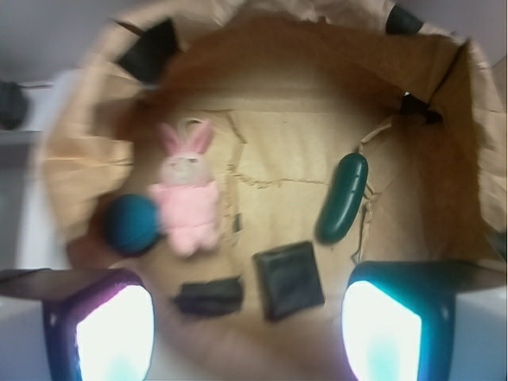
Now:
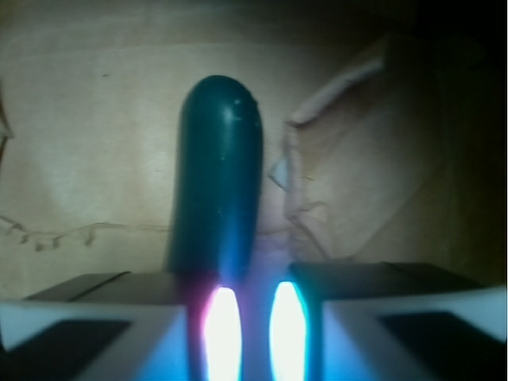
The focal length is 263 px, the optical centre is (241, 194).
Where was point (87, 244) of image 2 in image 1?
[281, 186]
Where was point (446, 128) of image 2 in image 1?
[415, 147]
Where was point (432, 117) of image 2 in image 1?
[409, 143]
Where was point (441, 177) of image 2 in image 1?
[414, 166]
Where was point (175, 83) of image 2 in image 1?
[313, 127]
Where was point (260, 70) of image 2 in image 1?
[344, 124]
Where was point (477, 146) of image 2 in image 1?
[427, 154]
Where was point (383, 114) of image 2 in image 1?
[390, 142]
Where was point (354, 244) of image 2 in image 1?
[381, 189]
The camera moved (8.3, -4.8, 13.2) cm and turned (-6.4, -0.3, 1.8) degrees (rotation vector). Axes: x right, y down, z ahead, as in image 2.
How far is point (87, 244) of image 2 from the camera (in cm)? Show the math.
Match in image 1: (281, 186)
Lens distortion: small
With the camera's turn undone = (281, 186) rotated by (6.4, 0.3, -1.8) degrees = (282, 155)
Disparity in x = 282 - 87 = 195 px
Pixels from centre = 282 - 241 = 41 px
Depth = (focal length × move right - pixels from centre × move ahead) / disparity = (263 × 8.3 - 41 × 13.2) / 195 = (2182.9 - 541.2) / 195 = 1641.7 / 195 = 8.4 cm
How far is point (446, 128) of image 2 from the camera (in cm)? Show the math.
Match in image 1: (415, 147)
Lens distortion: too large to triangulate
Depth ≈ 8.5 cm
